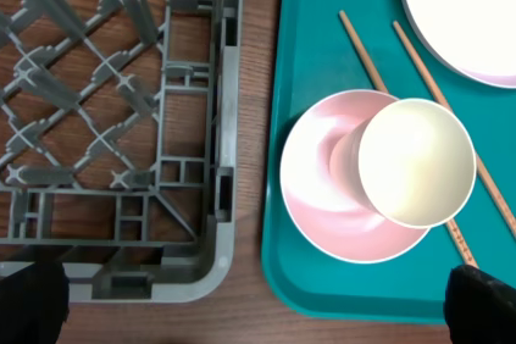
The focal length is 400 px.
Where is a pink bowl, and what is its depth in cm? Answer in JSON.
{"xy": [321, 200], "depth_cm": 31.0}
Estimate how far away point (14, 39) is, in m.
0.288
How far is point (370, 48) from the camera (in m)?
0.331
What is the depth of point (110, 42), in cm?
30.4
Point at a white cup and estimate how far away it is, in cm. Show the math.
Location: (416, 161)
Opposite edges: (417, 99), (417, 228)
Apparent size = 228 − 99 = 129 px
True size ≈ 7.6 cm
Depth = focal length × true size ÷ apparent size = 400 × 7.6 ÷ 129 = 23.6 cm
